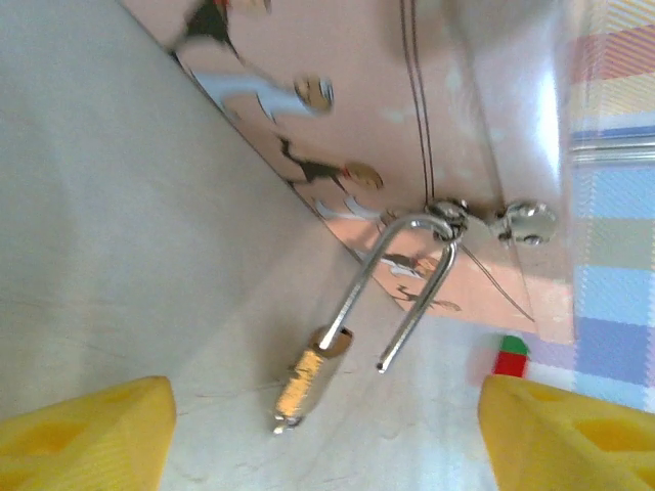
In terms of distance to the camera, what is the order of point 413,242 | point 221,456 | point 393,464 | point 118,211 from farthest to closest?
point 393,464 → point 413,242 → point 221,456 → point 118,211

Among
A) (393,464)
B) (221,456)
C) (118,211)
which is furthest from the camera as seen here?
(393,464)

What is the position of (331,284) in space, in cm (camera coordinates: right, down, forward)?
(0.4, 1.6, 16.9)

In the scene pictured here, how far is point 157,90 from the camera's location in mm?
98

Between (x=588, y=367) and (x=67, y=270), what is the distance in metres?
0.73

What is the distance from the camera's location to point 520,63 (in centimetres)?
6.9

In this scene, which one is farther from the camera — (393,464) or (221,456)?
(393,464)

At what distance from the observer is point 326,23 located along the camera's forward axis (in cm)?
7.5

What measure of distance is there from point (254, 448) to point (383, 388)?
0.330ft

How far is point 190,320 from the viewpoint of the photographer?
11.2cm

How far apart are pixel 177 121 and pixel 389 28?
0.195 feet

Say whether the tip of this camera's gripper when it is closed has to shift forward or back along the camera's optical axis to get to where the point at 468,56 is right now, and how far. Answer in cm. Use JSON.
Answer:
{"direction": "back", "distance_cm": 2.2}

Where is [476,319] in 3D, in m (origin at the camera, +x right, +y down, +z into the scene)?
(0.077, 0.036, 0.199)

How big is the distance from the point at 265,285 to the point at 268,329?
1.6 centimetres

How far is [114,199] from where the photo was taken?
92 millimetres

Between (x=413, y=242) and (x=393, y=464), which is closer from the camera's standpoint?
(x=413, y=242)

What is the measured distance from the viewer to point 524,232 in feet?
0.36

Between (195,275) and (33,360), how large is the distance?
42 millimetres

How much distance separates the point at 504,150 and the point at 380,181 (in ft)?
0.12

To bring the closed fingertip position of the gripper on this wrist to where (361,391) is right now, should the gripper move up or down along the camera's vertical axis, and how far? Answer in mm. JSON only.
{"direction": "down", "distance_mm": 37}

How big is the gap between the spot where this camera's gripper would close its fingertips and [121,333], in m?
0.05

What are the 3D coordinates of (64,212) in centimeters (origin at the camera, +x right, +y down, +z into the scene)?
(-5.4, -0.7, 8.4)

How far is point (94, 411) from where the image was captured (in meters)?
0.07

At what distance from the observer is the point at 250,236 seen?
5.05 inches

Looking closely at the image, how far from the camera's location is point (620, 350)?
0.60m

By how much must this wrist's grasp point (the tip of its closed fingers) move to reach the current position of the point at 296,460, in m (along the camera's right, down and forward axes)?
(-0.011, 0.049, 0.065)

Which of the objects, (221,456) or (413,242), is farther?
(413,242)
